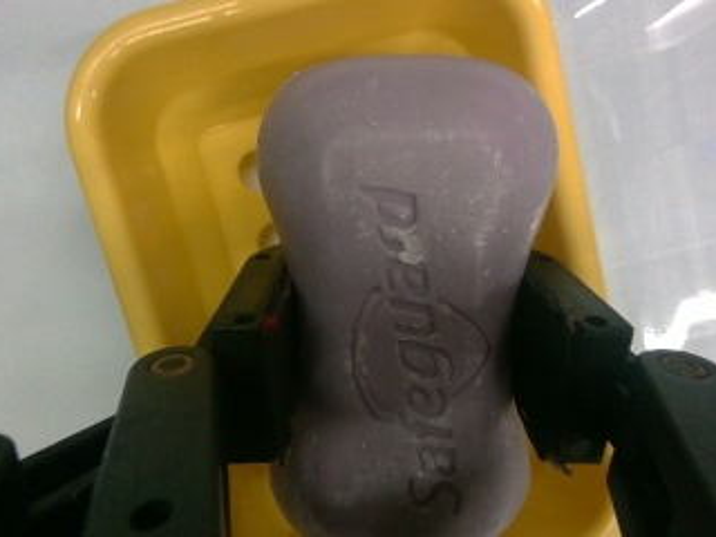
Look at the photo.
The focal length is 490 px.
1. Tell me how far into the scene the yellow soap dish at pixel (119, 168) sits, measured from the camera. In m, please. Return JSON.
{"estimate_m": 0.090}
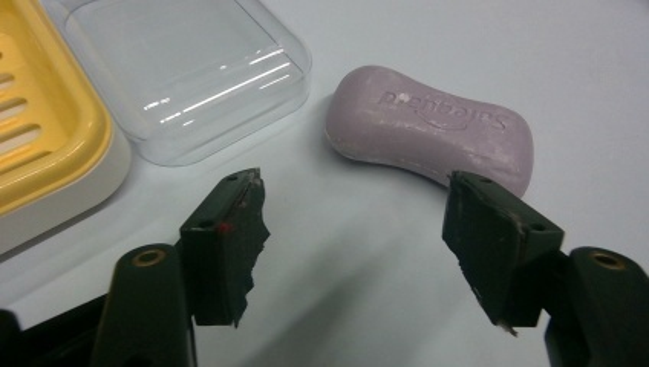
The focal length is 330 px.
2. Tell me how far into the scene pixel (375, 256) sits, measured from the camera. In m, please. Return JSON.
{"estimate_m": 0.142}
